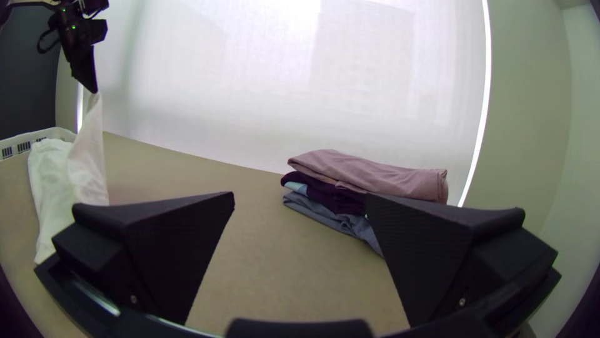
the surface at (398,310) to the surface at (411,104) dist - 54 centimetres
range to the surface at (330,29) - 55 centimetres
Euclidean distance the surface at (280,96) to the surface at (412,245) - 57 centimetres
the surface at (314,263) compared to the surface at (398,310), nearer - the surface at (398,310)
